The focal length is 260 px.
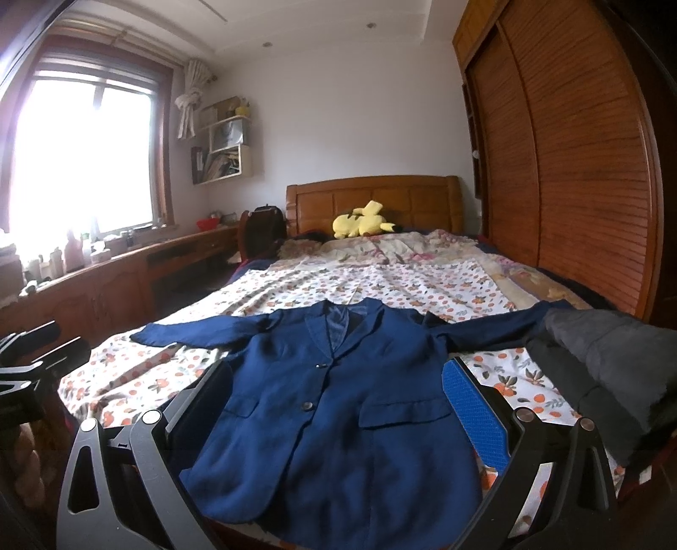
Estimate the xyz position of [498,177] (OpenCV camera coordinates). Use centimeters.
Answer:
(101.8, -70.0, 131.9)

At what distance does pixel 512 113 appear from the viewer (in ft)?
2.992

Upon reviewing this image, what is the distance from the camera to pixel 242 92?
6.359 feet

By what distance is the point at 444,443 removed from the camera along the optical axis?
0.260 m

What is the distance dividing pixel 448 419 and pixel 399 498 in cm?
13.2

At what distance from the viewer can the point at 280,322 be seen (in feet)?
2.350

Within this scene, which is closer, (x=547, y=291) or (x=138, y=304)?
(x=547, y=291)

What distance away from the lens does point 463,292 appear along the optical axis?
0.811 metres

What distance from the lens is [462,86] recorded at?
5.246ft

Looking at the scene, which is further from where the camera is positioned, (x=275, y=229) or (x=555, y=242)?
(x=275, y=229)

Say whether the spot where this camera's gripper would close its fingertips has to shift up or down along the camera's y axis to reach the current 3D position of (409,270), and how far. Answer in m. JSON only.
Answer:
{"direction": "up", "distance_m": 0.115}

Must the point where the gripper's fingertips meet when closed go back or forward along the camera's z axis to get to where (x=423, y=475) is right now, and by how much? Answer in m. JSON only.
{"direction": "forward", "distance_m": 0.096}

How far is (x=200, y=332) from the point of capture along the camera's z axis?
0.659 meters

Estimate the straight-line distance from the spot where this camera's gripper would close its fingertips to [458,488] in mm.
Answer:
229

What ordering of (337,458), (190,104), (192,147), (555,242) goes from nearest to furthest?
(337,458) → (555,242) → (190,104) → (192,147)

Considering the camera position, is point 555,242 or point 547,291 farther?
point 555,242

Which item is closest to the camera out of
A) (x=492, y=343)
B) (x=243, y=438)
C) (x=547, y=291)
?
(x=243, y=438)

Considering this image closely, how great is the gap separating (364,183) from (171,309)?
5.657 feet

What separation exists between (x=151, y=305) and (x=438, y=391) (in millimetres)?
1492

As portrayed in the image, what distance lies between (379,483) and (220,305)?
887 mm

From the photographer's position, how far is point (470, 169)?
188.0cm

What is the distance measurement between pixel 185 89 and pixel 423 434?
2.808 meters

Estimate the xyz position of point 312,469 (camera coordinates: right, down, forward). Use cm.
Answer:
(-2.9, 21.0, 24.7)

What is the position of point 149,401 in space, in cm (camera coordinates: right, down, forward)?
(-37.2, 22.4, 37.4)

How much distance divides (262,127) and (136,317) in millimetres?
1964

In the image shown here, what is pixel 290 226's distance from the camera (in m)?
2.175

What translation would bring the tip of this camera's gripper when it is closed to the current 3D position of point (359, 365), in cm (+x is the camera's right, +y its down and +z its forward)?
(4.0, 10.9, 34.5)
